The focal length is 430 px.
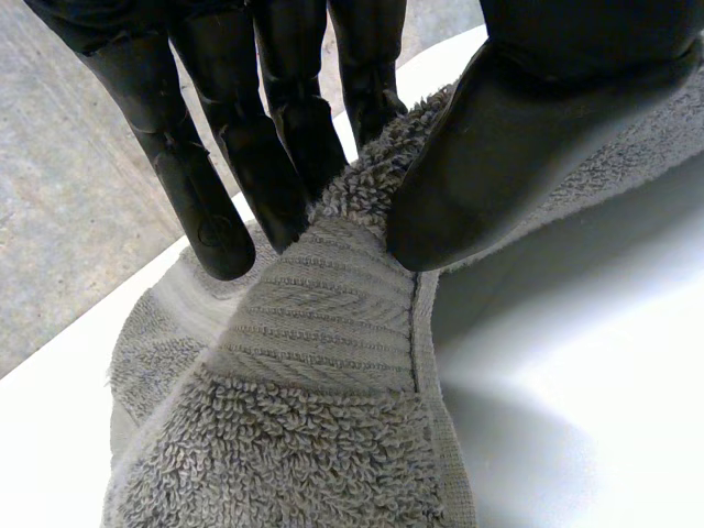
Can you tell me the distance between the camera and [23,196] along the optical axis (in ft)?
1.695

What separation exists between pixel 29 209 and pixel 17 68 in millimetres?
164

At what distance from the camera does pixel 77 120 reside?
54.5 cm

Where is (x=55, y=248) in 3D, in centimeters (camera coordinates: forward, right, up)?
(54.0, -37.6, 2.5)

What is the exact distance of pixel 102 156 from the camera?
566 millimetres

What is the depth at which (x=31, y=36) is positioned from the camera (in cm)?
51.0

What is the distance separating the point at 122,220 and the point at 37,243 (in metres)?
0.101

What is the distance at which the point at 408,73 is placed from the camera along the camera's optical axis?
798mm

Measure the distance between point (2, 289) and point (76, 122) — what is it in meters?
0.224

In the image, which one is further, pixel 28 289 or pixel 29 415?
pixel 28 289

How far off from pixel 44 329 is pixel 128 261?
129mm

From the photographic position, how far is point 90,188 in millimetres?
559

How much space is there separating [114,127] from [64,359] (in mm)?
307

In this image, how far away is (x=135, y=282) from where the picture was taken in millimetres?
568

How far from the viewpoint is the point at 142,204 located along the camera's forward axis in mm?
601

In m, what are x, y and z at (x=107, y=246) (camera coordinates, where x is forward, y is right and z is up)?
(0.577, -0.331, 0.028)

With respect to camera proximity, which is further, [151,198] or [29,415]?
[151,198]

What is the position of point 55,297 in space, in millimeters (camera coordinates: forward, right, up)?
(544, -378, -38)

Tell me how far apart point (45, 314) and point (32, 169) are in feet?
0.586

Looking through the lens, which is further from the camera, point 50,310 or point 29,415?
point 50,310

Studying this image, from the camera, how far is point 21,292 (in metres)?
0.522
